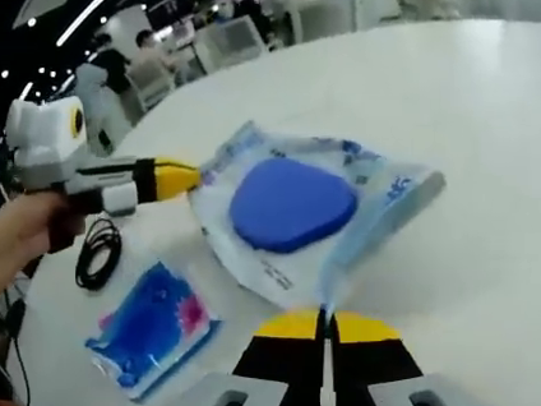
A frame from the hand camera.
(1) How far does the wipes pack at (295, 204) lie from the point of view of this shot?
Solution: About 0.175m
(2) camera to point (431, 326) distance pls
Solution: About 0.139m
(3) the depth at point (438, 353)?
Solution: About 0.125m
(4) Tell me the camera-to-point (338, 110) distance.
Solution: About 0.377m
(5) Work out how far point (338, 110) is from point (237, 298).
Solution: About 0.298m
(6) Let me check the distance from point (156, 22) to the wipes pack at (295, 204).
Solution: About 3.668m
